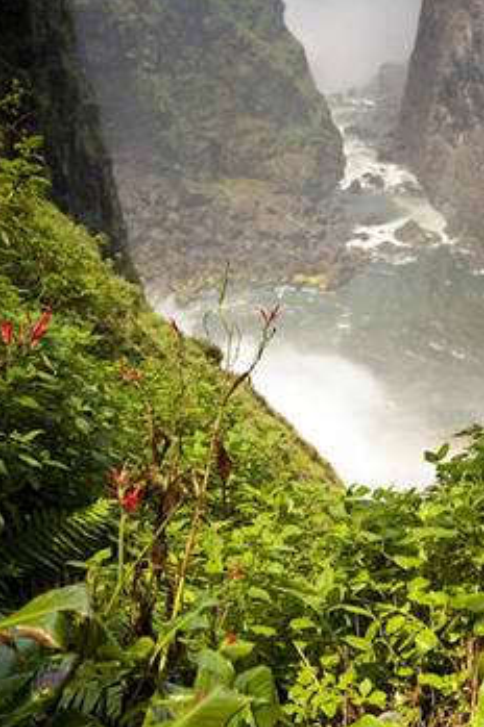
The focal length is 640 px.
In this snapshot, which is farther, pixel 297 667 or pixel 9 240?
pixel 9 240

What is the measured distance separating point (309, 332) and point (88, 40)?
46224 millimetres

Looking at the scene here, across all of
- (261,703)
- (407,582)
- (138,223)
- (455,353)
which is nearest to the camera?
(261,703)

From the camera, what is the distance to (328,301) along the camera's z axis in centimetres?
5159

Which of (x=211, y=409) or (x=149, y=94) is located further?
(x=149, y=94)

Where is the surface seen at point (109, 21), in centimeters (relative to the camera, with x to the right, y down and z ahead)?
(-1399, -3774, 7286)

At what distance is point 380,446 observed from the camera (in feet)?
112

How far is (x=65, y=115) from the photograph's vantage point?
774 inches

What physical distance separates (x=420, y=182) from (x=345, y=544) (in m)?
76.1

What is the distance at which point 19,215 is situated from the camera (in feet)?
19.6

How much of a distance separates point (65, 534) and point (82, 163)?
65.0 ft

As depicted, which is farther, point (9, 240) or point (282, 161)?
point (282, 161)

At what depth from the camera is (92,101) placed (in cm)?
2398

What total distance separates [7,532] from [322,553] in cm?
132

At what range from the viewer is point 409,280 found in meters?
53.9

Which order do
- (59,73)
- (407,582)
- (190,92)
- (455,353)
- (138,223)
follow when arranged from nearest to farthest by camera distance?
(407,582) < (59,73) < (455,353) < (138,223) < (190,92)

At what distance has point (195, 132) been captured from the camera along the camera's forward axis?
7440 cm

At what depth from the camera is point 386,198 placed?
71.1 metres

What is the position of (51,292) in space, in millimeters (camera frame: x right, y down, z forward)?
(-1707, -653, 6161)

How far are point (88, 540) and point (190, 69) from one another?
3324 inches

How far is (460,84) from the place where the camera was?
212 feet

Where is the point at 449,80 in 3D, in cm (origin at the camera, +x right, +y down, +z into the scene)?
(2269, -3057, 6643)

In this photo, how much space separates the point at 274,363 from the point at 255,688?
4083cm
